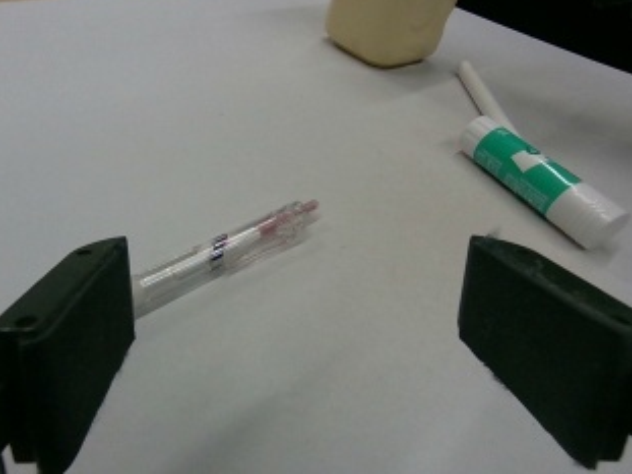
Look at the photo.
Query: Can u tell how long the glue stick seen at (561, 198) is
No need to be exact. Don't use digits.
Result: ten centimetres
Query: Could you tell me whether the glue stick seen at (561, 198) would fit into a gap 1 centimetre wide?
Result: no
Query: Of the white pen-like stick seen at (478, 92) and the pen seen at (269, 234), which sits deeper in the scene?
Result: the white pen-like stick
